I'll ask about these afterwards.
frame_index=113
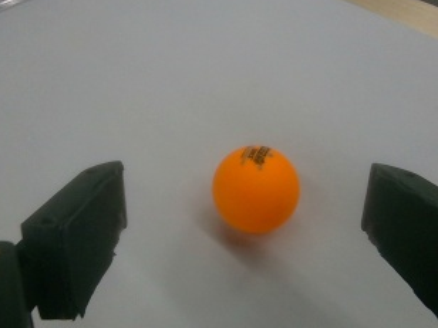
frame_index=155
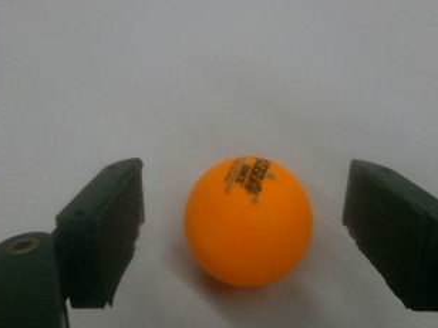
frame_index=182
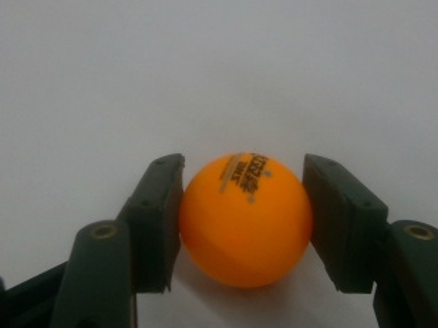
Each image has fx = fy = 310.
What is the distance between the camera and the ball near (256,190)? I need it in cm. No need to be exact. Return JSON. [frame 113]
{"value_cm": 13}
